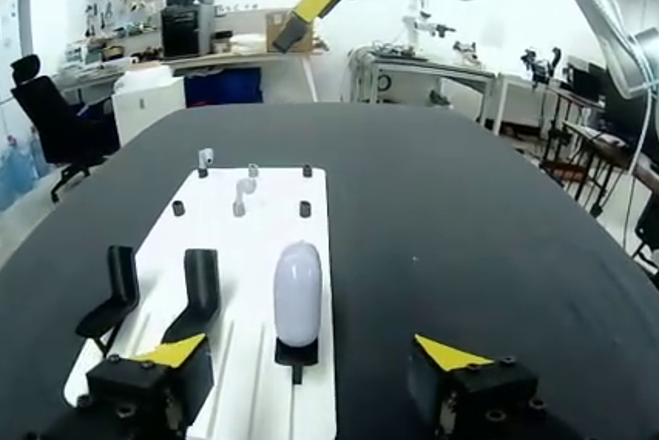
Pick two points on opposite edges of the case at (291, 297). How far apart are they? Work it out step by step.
True span: about 2.2 cm
Edge pixels: (273, 297), (321, 297)
Span in the image = 321 - 273 = 48 px
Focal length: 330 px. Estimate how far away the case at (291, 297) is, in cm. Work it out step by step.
Distance from the camera = focal length * true span / span in the image = 330 * 2.2 / 48 = 15.1 cm
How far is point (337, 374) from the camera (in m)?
0.170
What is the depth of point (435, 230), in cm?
29.0
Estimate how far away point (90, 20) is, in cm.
241.4
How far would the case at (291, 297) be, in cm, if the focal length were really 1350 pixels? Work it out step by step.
Distance from the camera = focal length * true span / span in the image = 1350 * 2.2 / 48 = 61.9 cm
